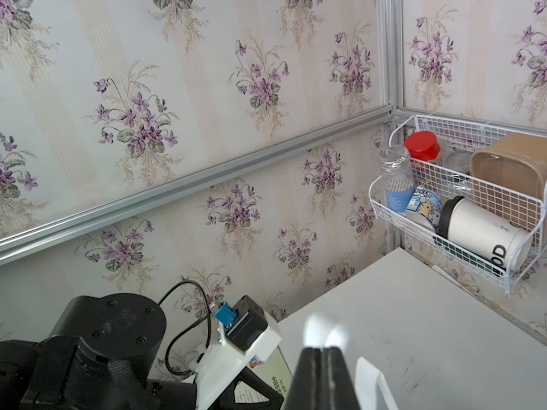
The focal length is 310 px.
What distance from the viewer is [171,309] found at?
700 mm

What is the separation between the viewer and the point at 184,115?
1.893 ft

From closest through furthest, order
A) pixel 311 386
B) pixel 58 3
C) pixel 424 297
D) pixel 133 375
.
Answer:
pixel 311 386 < pixel 133 375 < pixel 58 3 < pixel 424 297

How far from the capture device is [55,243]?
0.533 meters

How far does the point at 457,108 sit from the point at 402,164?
20.1 cm

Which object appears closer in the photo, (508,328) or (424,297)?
(508,328)

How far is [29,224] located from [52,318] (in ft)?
0.565

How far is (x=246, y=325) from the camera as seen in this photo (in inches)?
10.86

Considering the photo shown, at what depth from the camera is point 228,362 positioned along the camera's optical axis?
27.8 cm

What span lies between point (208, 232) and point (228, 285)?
14.0 cm

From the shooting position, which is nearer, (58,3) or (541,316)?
(58,3)

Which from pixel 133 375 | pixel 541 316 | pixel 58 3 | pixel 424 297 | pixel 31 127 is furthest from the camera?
pixel 424 297

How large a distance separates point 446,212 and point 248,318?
1.299 ft

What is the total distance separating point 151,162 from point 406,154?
469 millimetres

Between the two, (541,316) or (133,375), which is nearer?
(133,375)

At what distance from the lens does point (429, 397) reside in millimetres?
541

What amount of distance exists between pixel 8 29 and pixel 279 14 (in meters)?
0.403

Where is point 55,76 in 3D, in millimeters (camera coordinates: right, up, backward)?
(-316, 178, -490)

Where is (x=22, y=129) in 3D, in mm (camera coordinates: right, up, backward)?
(-363, 105, -498)

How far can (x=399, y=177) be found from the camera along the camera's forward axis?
56.6 centimetres

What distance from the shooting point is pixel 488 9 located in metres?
0.475

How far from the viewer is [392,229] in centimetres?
90.1

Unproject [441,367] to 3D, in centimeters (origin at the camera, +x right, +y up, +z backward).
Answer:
(33.2, -29.7, -57.5)
